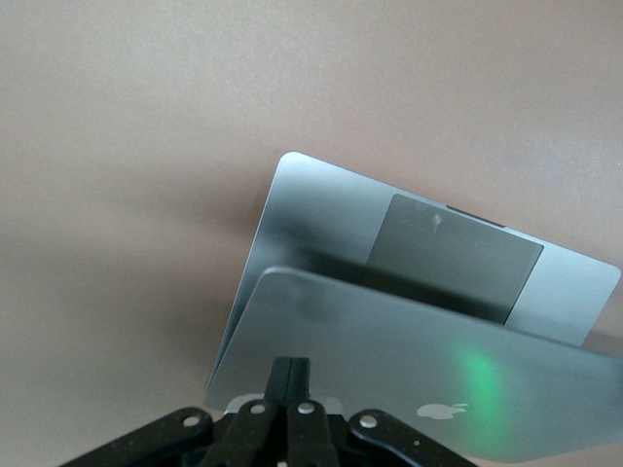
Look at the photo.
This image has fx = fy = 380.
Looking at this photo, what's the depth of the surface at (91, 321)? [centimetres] 27.3
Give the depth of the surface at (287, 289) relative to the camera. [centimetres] 21.5
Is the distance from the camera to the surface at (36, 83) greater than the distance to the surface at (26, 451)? Nope.
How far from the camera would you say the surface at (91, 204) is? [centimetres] 25.0
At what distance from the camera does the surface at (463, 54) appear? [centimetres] 25.3
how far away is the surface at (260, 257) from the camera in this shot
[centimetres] 27.0
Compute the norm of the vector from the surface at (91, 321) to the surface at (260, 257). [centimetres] 13.3
